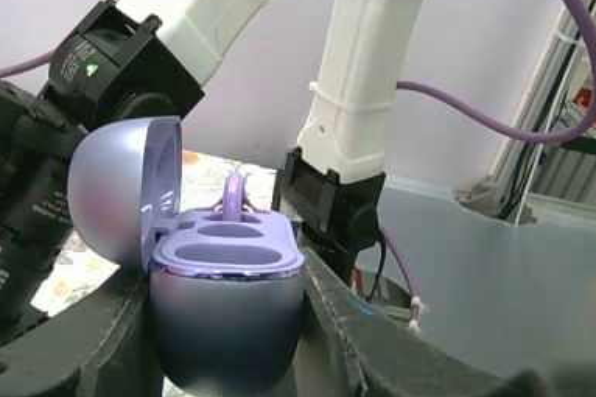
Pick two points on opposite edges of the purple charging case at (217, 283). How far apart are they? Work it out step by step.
Physical size ≈ 5.2 cm
Edge pixels: (118, 122), (278, 380)
Apparent size = √((278 - 118)² + (380 - 122)²) = 304 px
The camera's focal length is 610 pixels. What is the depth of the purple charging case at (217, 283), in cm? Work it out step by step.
Distance = focal length × physical size / apparent size = 610 × 5.2 / 304 = 10.4 cm
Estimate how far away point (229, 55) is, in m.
0.818
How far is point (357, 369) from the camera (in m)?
0.075
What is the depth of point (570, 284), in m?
0.708
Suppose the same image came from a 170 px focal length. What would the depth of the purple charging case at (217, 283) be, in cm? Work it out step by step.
Distance = focal length × physical size / apparent size = 170 × 5.2 / 304 = 2.9 cm
